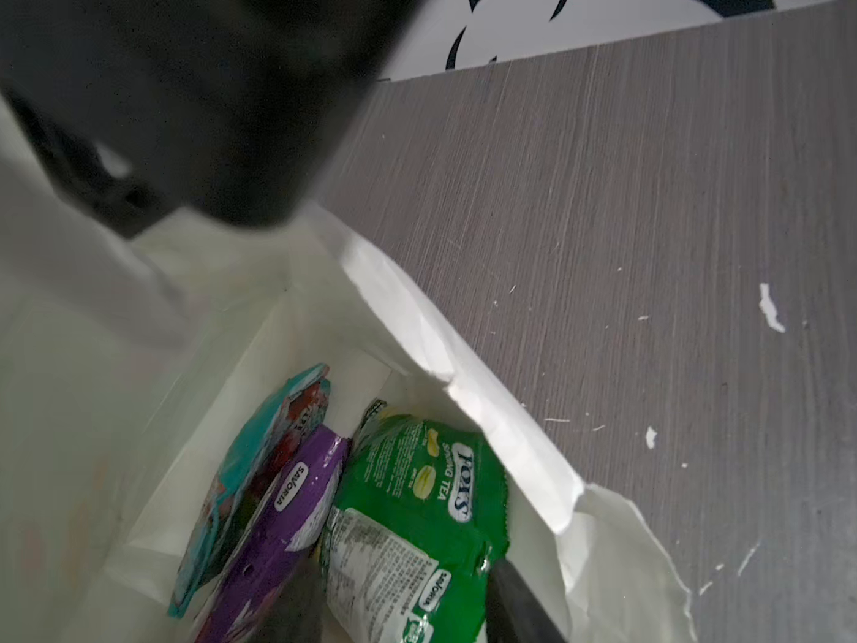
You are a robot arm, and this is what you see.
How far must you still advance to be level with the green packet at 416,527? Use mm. Measured along the approach axis, the fingertips are short of the green packet at 416,527 by 94 millimetres.
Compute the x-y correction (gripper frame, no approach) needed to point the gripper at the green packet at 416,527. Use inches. To center the green packet at 416,527 on the tool axis, the gripper moves 0.4 inches right and 3.4 inches down.
